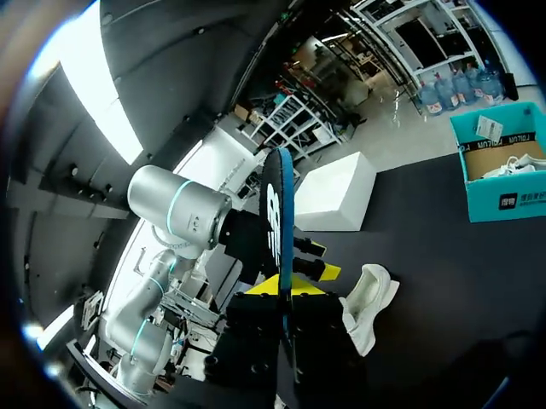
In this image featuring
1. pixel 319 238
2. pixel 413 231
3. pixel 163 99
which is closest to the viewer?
pixel 413 231

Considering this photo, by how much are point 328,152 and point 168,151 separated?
4094 mm

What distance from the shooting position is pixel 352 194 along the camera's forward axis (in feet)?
2.017

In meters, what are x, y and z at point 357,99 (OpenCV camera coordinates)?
(1.978, -3.037, 3.959)

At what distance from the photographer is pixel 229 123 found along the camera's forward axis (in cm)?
468.5

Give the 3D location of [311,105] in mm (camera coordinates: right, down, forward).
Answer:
(502, -2022, 3024)

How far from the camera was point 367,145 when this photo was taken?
100.17 inches

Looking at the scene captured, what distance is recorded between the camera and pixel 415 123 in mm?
1800

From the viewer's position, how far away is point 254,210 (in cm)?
201.5

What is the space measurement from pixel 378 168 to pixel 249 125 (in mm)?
4111

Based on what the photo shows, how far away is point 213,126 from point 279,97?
2.485 meters

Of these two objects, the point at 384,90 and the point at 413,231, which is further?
the point at 384,90

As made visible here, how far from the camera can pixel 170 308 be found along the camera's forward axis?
58.40 inches

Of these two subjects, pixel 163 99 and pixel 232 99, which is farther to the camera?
pixel 232 99

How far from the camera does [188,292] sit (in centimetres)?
359.2

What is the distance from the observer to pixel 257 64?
306.9cm

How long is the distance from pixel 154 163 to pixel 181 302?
386.6cm
